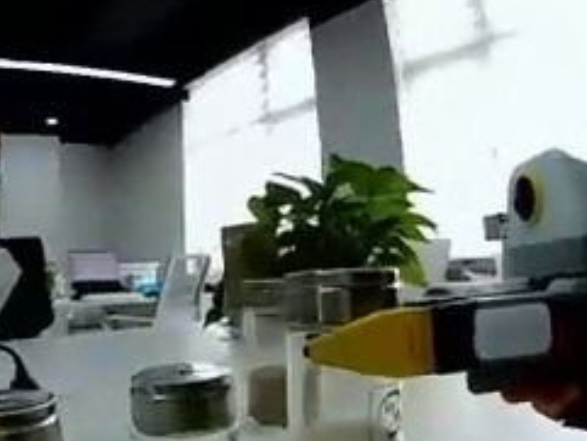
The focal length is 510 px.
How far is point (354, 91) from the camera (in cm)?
288.9
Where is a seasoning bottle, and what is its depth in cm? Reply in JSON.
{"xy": [181, 400], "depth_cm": 19.9}
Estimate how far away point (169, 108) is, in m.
4.752
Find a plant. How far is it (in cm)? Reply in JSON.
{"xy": [354, 218], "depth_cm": 96.2}
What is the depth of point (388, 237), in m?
0.979
